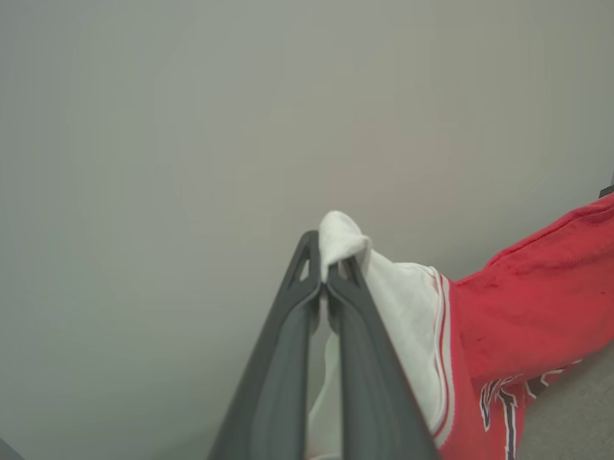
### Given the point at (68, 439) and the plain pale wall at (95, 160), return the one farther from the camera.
the point at (68, 439)

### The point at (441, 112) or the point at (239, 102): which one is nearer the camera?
the point at (239, 102)

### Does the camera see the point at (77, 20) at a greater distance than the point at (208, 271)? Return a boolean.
false

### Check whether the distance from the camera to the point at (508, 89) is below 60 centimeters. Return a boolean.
true

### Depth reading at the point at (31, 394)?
39.7 centimeters

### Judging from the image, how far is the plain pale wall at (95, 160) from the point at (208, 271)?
17.4 centimeters

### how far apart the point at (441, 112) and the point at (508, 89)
11.4 centimeters

